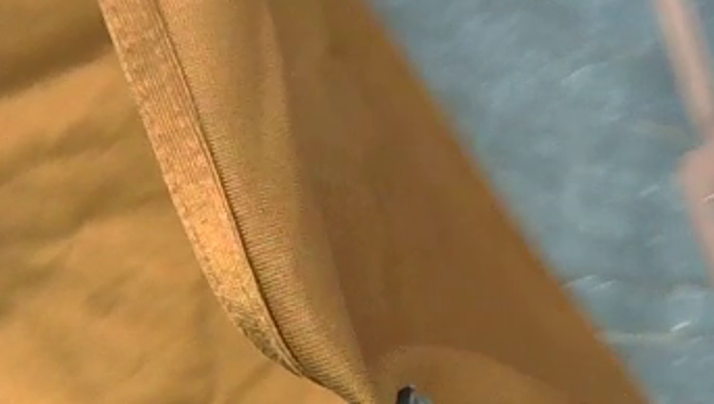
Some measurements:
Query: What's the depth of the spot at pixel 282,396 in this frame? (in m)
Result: Roughly 0.321 m from the viewpoint.
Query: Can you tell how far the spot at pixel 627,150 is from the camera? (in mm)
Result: 381 mm or so.
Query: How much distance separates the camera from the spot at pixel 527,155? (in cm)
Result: It's 37.3 cm away.
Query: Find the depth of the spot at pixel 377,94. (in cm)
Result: 36.2 cm.
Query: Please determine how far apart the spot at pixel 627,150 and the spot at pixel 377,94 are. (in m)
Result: Straight line: 0.110 m.
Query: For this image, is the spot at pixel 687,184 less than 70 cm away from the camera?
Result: yes
